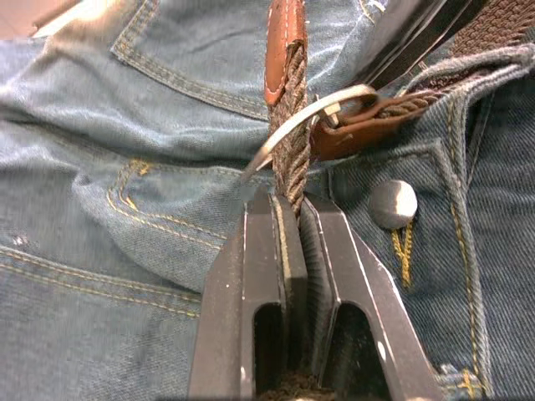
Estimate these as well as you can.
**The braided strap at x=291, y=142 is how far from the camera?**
about 86 millimeters

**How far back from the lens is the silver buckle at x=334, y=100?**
about 88 millimeters

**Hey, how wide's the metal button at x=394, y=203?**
about 14 millimeters

